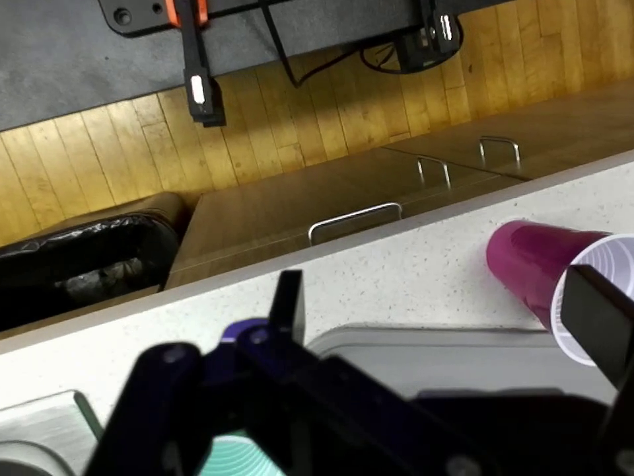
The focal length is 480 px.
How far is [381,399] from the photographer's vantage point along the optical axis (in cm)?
8.7

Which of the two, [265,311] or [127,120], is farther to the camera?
[127,120]

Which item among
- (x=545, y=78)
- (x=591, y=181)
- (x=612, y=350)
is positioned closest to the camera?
(x=612, y=350)

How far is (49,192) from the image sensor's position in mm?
1125

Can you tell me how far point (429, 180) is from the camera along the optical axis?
0.650 m

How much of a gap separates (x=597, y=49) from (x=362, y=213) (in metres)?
1.140

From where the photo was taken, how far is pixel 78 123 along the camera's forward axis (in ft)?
3.608

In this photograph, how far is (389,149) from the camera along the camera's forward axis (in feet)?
3.601

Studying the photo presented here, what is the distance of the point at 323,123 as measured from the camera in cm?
119.8

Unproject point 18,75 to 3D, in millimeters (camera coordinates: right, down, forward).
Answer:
(-219, -120, 369)

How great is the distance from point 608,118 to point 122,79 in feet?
2.317

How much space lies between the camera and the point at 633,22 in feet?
4.169

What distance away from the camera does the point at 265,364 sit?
0.348ft

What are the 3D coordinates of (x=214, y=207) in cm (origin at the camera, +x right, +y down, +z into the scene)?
(-19.6, -5.9, 93.9)

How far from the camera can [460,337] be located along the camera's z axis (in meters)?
0.425

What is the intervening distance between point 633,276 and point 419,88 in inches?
38.24

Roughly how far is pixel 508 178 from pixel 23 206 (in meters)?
1.048

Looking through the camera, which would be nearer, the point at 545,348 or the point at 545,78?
the point at 545,348

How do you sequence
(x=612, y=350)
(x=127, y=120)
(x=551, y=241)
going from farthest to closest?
1. (x=127, y=120)
2. (x=551, y=241)
3. (x=612, y=350)

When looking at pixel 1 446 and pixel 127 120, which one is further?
pixel 127 120

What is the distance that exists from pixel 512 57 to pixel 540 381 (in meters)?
1.042

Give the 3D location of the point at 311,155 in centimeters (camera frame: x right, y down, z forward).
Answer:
(-1.3, -20.7, 121.1)

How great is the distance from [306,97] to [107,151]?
1.558ft
